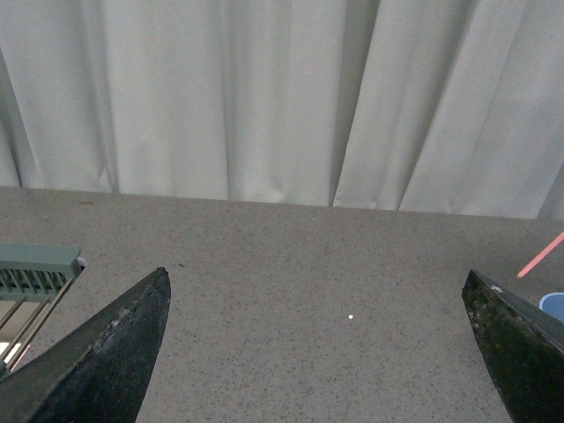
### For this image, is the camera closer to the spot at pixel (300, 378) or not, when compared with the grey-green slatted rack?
yes

